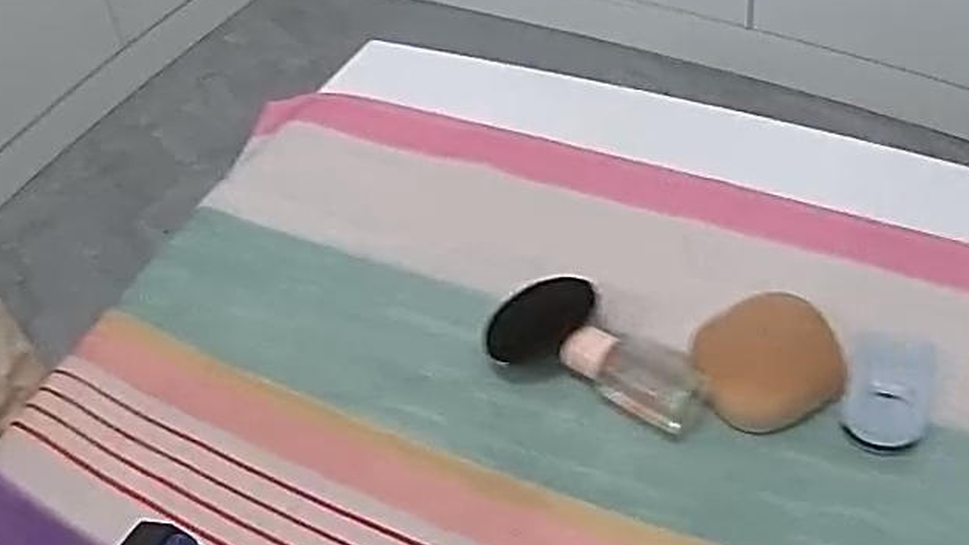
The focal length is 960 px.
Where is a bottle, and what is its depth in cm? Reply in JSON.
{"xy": [652, 381], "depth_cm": 38.8}
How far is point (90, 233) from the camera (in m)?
1.192
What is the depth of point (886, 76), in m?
1.211
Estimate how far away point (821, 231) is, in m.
0.468
